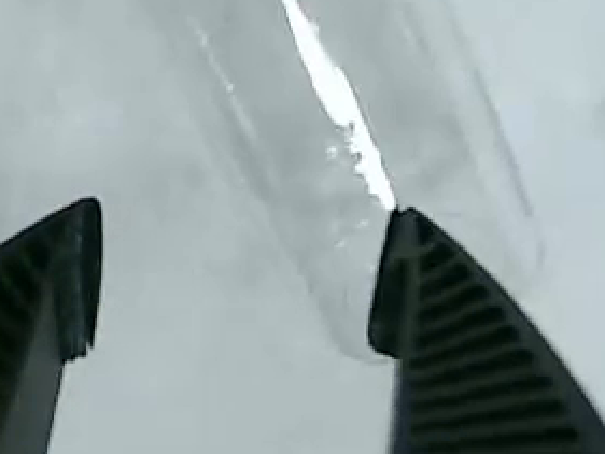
* **viewer distance to point (543, 33):** 170mm
* **point (532, 276) camera depth:** 197mm
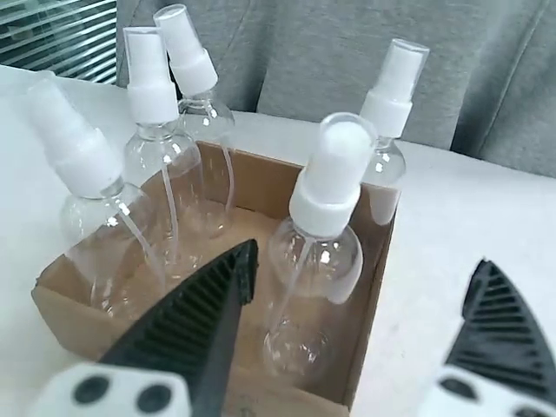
* **viewer distance to point (488, 195):** 376mm
* **point (489, 191) camera depth:** 381mm
